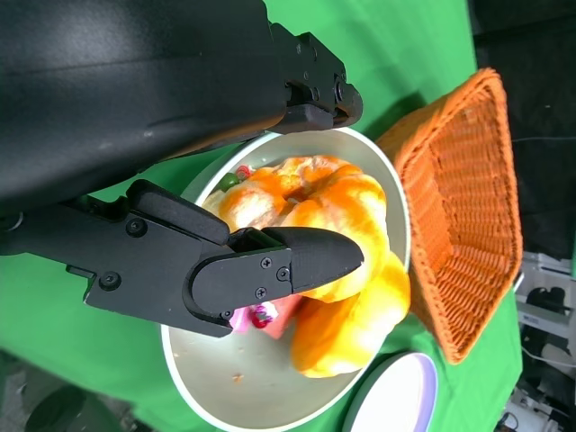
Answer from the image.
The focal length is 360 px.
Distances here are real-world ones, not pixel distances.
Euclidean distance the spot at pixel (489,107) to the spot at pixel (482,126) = 2 centimeters
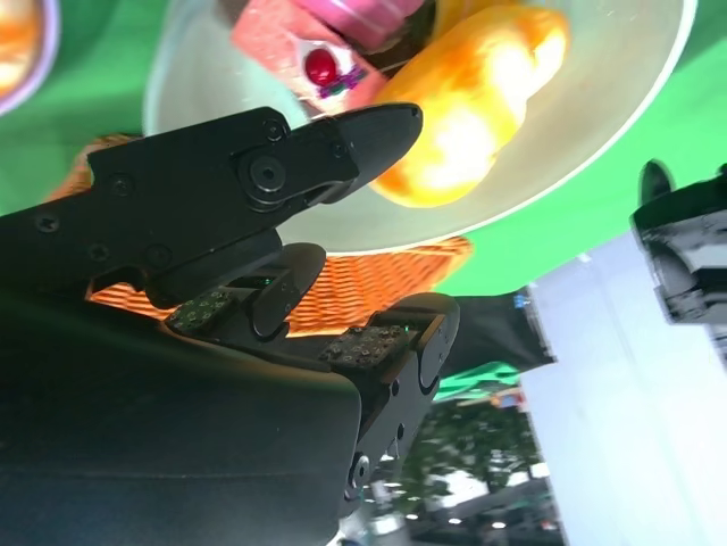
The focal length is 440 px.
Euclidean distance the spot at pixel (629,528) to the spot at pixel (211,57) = 262 centimeters
